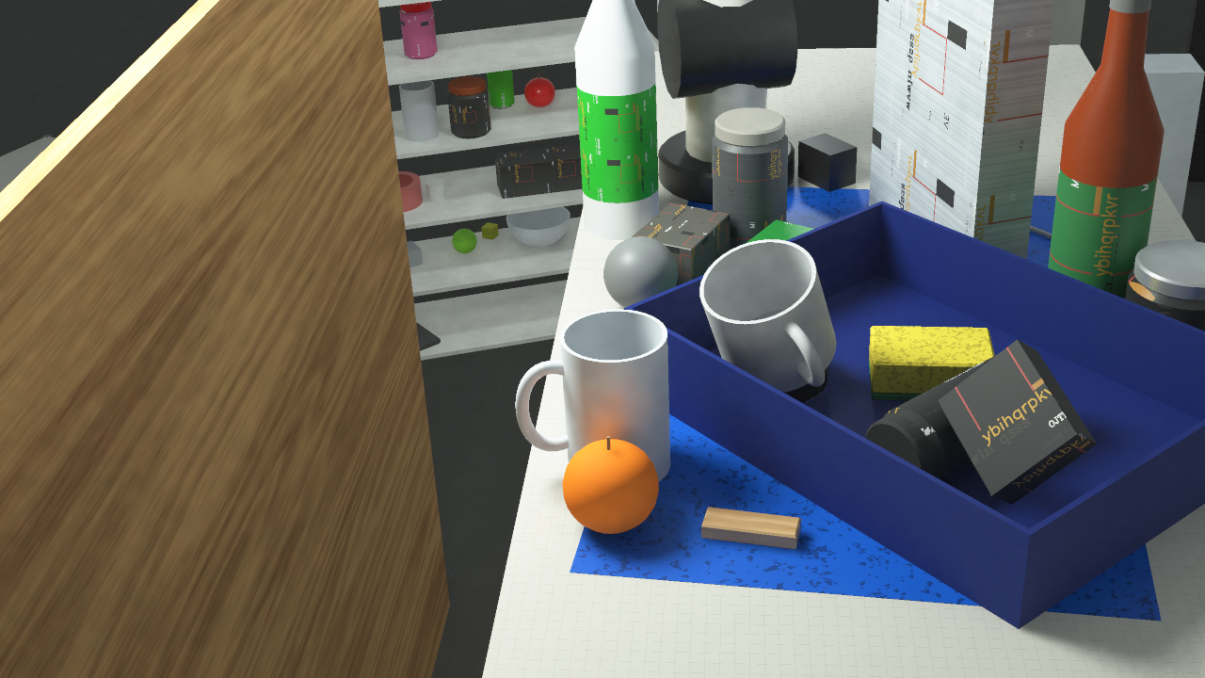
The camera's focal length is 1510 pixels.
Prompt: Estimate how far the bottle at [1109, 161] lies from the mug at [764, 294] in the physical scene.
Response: 29 cm

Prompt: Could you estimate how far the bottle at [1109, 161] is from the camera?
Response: 118 cm

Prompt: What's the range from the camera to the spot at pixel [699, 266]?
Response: 139 cm

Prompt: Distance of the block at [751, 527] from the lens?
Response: 106 cm

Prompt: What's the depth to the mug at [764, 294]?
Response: 121 cm

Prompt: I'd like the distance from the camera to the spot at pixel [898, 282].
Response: 138 cm

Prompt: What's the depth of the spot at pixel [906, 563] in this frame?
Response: 103 cm

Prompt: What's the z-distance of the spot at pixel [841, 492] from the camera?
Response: 107 cm

